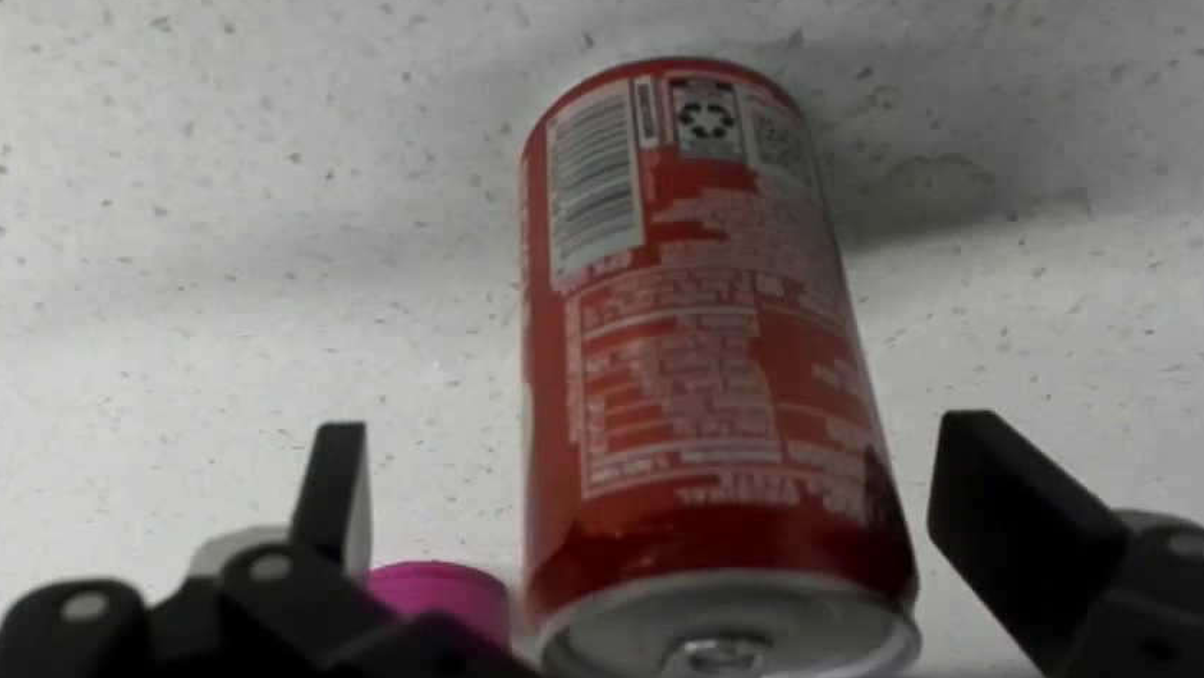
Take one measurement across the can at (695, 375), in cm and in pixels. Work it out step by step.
Real size ≈ 5.3 cm
Endpoints: (523, 390), (864, 362)
Size in the image = √((864 − 523)² + (390 − 362)²) = 342 px
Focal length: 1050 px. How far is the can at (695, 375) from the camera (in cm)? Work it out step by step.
Depth = focal length × real size ÷ size in the image = 1050 × 5.3 ÷ 342 = 16.3 cm
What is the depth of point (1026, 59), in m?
0.193
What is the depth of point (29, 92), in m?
0.206
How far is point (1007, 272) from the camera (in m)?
0.241
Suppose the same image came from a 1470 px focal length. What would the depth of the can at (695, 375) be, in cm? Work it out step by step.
Depth = focal length × real size ÷ size in the image = 1470 × 5.3 ÷ 342 = 22.8 cm
